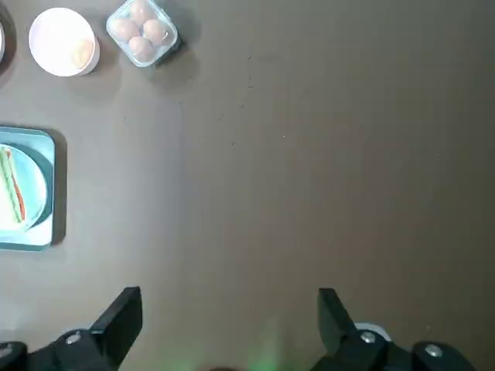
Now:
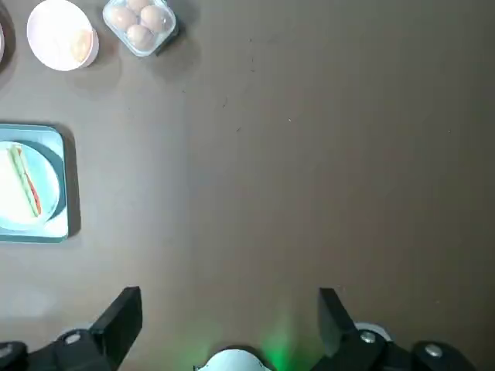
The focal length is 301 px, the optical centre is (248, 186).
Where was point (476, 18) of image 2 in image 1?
[460, 50]
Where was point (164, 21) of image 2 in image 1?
[166, 34]
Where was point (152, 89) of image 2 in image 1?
[150, 99]
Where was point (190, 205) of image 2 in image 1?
[181, 216]
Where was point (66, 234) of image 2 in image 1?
[49, 242]
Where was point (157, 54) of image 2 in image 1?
[157, 66]
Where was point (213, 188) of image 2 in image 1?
[205, 200]
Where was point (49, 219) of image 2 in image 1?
[32, 225]
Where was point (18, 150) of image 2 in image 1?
[8, 153]
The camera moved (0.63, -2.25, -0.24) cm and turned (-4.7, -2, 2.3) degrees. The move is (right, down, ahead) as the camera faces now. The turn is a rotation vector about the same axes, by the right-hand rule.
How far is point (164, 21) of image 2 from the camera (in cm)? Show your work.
Match in image 1: (166, 34)
Lens distortion: small
With the camera's turn undone = (166, 34) rotated by (4.7, 2, -2.3) degrees = (167, 7)
Disparity in y = 7 − 21 = -14 px
Pixels from centre = 7 − 186 = -179 px
Depth = (focal length × move down − pixels from centre × move ahead) ÷ disparity = (301 × (-2.25) − (-179) × (-0.24)) ÷ (-14) = (-677.25 − 42.96) ÷ (-14) = -720.21 ÷ (-14) = 51.4 cm
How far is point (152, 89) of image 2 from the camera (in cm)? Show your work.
Match in image 1: (150, 99)
Lens distortion: small
With the camera's turn undone = (150, 99) rotated by (4.7, 2, -2.3) degrees = (155, 77)
Disparity in y = 77 − 89 = -12 px
Pixels from centre = 77 − 186 = -109 px
Depth = (focal length × move down − pixels from centre × move ahead) ÷ disparity = (301 × (-2.25) − (-109) × (-0.24)) ÷ (-12) = (-677.25 − 26.16) ÷ (-12) = -703.41 ÷ (-12) = 58.6 cm
